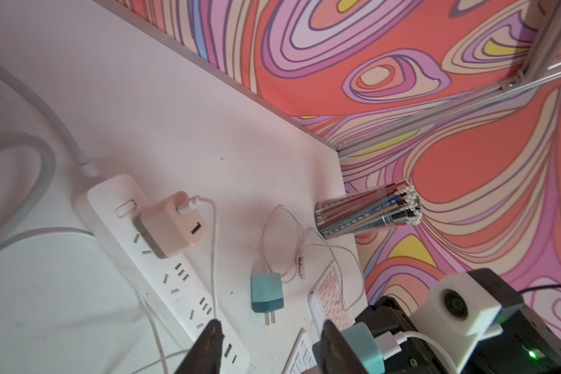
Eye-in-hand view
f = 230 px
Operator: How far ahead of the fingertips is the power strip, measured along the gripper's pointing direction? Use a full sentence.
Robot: In the pointing direction, the distance still to close between the jaws and the power strip is 8.7 cm.
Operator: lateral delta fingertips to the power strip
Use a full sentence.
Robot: I need to move sideways to line up with the power strip, and the move is 8.9 cm left.
